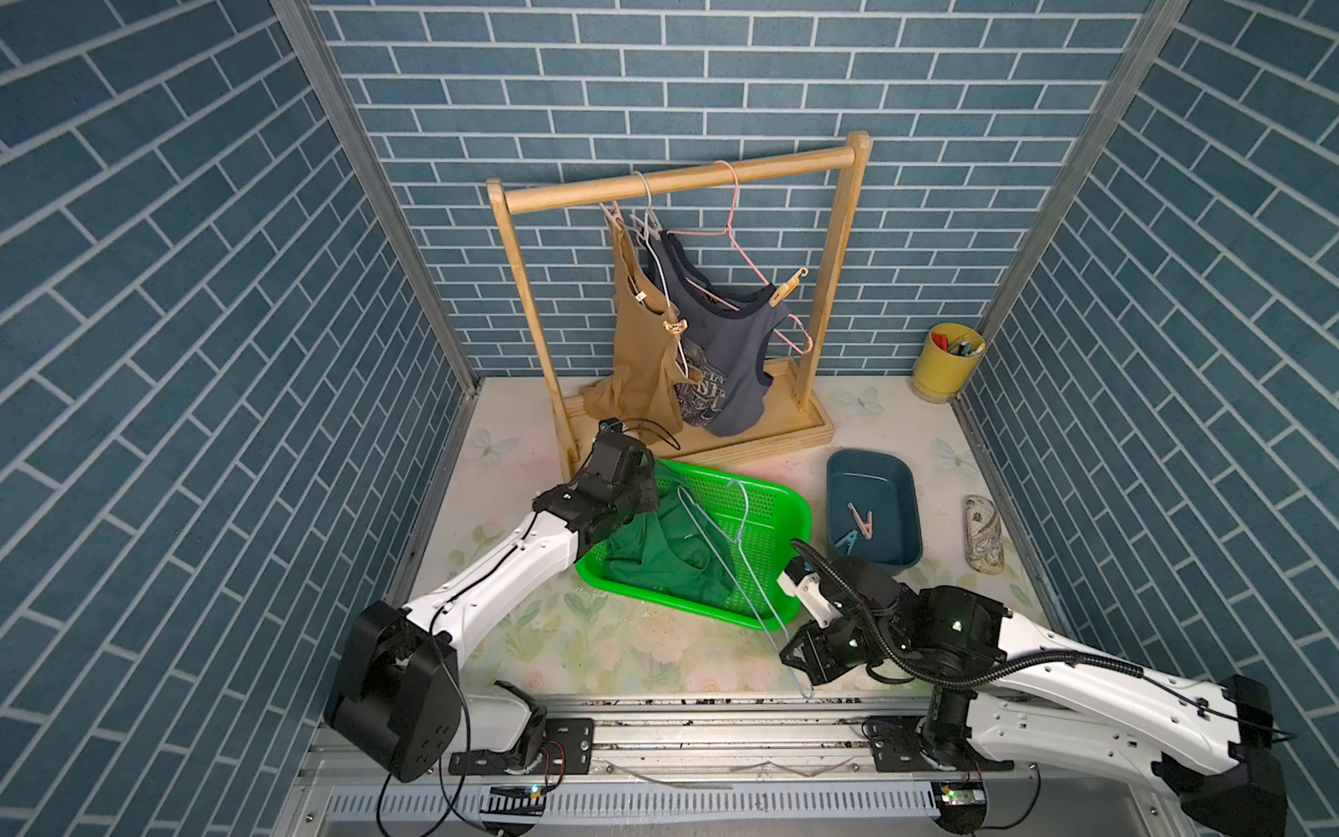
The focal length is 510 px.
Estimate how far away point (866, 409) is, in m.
1.19
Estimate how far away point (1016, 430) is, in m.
1.06
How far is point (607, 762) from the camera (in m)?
0.74
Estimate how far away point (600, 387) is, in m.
1.15
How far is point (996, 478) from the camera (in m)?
1.12
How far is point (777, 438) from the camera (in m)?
1.07
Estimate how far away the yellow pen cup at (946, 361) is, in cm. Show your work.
True span: about 12.6 cm
Endpoints: (921, 349), (970, 373)
Apparent span = sqrt((970 - 921)^2 + (373 - 349)^2) = 55 px
Depth = focal length * true span / apparent span = 510 * 12.6 / 55 = 116.8 cm
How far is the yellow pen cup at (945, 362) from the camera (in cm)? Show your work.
True span: about 18.3 cm
Endpoints: (926, 400), (964, 324)
Apparent span = sqrt((964 - 926)^2 + (400 - 324)^2) = 85 px
Depth = focal length * true span / apparent span = 510 * 18.3 / 85 = 109.8 cm
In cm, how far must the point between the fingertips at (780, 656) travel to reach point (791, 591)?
10.3
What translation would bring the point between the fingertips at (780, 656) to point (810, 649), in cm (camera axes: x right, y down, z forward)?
2.0, -5.0, -9.2
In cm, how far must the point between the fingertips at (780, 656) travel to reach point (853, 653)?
13.6
